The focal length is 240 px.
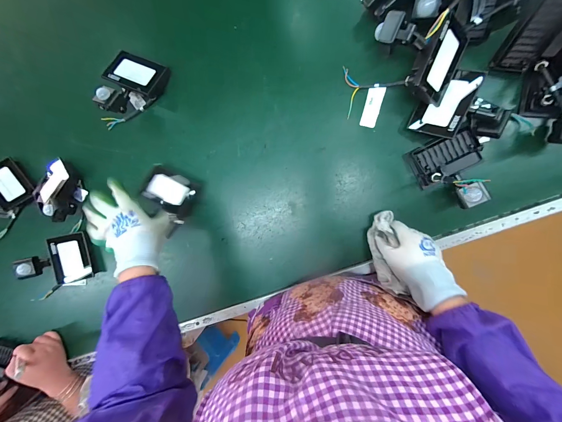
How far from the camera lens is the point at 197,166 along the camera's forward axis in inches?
19.81

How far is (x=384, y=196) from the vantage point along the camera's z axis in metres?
0.46

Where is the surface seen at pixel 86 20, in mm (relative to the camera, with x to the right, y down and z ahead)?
(-656, -642, 810)

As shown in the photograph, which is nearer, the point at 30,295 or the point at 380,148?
the point at 380,148

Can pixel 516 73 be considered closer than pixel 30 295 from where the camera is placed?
Yes

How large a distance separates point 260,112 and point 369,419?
471 millimetres

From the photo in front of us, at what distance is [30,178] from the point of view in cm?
58.2

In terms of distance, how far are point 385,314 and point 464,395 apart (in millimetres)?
157

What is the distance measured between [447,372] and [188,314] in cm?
49.8

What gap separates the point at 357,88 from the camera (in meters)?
0.44

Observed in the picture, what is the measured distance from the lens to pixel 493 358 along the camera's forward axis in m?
0.29

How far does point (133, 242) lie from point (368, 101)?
1.512 ft

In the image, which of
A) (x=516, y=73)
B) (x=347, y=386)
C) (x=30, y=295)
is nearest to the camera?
(x=347, y=386)

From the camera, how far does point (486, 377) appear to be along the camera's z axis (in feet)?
0.94

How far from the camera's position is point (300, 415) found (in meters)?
0.17

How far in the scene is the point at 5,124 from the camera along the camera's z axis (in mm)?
618

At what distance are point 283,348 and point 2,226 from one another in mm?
762

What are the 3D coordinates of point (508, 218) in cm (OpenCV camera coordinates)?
(40.5, 1.3, 42.7)

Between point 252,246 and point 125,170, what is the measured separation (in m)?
0.32

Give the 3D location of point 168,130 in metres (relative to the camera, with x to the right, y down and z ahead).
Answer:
(-0.240, -0.172, 0.513)

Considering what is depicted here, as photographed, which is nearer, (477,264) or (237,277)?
(237,277)

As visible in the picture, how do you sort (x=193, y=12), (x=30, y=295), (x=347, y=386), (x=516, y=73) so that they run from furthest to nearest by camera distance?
1. (x=30, y=295)
2. (x=193, y=12)
3. (x=516, y=73)
4. (x=347, y=386)

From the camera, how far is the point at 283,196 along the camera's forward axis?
0.49 m
